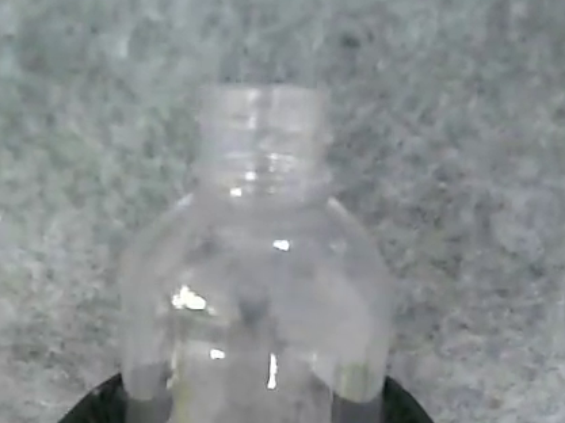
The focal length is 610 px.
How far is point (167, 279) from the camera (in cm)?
11.1
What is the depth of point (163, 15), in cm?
10.4
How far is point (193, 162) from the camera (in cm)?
10.8
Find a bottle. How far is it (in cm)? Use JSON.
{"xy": [255, 289], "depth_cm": 11.1}
